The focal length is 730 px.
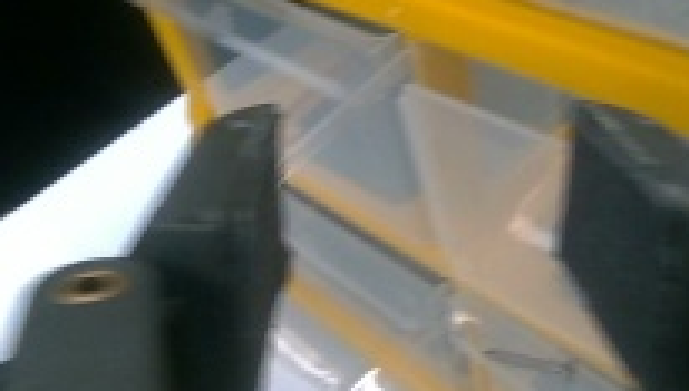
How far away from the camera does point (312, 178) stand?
10.69 inches

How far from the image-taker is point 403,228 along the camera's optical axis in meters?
0.242

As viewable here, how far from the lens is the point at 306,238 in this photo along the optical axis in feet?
0.903

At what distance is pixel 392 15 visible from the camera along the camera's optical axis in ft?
0.545

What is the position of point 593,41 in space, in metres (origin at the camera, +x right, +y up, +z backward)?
(0.046, 0.028, -0.132)

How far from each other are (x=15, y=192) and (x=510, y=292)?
470 mm

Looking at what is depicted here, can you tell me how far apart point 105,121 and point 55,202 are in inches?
5.58

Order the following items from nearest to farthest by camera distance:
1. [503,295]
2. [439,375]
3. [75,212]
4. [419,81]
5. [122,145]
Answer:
[419,81]
[503,295]
[439,375]
[75,212]
[122,145]

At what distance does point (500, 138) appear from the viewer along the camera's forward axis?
0.159 metres

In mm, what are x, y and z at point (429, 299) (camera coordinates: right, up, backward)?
(28, -34, -237)

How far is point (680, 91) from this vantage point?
120mm

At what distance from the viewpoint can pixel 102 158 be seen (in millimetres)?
508

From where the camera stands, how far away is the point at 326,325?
14.51 inches

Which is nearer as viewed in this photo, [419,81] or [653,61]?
[653,61]

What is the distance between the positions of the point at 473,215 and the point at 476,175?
0.020 meters

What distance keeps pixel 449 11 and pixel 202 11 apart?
91 millimetres

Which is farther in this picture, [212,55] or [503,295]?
[212,55]

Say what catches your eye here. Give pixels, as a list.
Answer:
- clear drawer (483,185)
